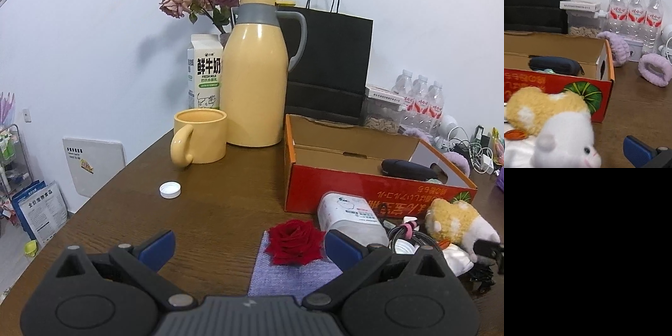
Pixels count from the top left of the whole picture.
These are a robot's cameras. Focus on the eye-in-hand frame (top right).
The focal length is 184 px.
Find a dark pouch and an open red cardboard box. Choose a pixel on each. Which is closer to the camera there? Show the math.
Dark pouch: pixel (555, 63), depth ≈ 29.6 cm
Open red cardboard box: pixel (520, 83), depth ≈ 25.2 cm
Compare the depths: 25.2 < 29.6
Closer: open red cardboard box
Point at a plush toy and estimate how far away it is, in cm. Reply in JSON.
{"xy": [549, 123], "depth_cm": 17.8}
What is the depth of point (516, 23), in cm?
56.6
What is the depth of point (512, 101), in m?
0.22
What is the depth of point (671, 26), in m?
0.52
